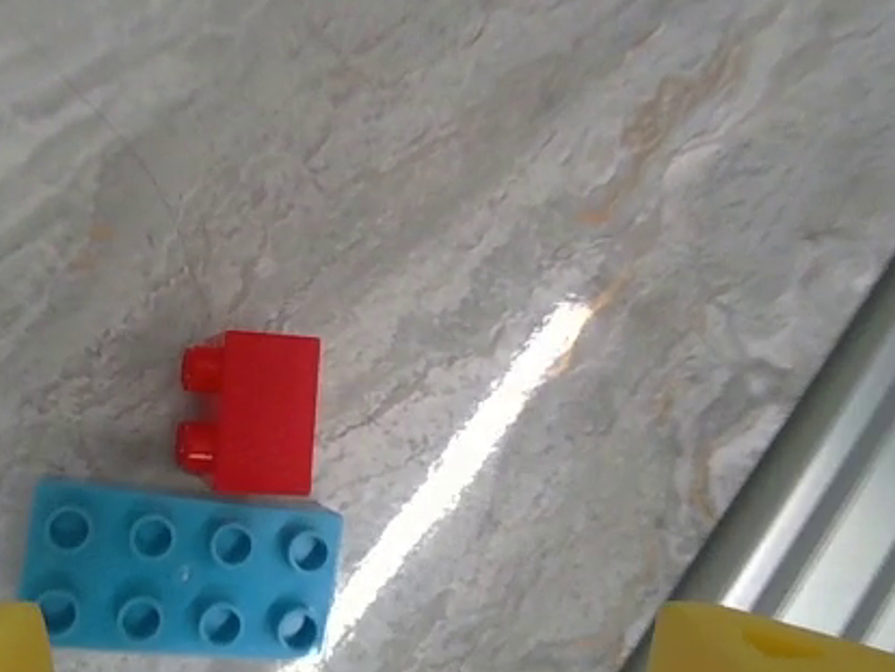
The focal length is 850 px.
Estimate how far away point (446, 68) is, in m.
0.21
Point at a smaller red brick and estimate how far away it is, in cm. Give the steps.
Pixel: (254, 411)
Edge pixels: (241, 494), (254, 330)
Span in the image = √((254 - 241)² + (494 - 330)²) = 165 px
Actual span ≈ 3.2 cm
Distance = focal length × actual span / span in the image = 850 × 3.2 / 165 = 16.5 cm
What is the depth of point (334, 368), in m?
0.20
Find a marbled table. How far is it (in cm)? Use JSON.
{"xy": [608, 137], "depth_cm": 22.7}
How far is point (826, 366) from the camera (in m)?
0.25
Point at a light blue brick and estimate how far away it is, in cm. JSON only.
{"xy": [180, 565], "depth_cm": 17.1}
